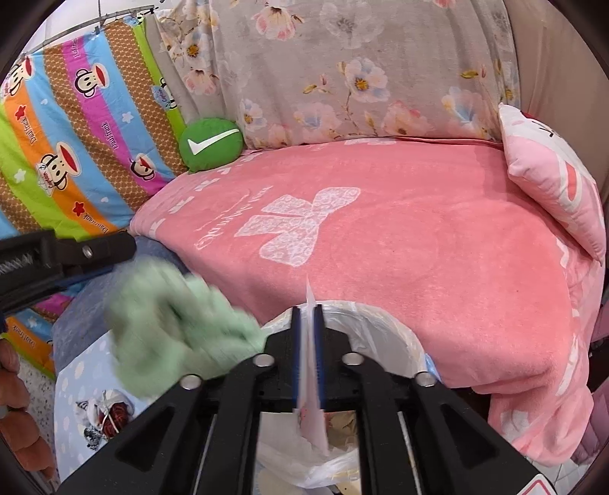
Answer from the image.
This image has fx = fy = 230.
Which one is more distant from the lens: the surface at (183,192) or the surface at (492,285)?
surface at (183,192)

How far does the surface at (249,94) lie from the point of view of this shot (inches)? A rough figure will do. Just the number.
34

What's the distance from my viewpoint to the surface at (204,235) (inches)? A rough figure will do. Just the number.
22

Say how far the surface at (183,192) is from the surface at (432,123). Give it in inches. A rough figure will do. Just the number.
40

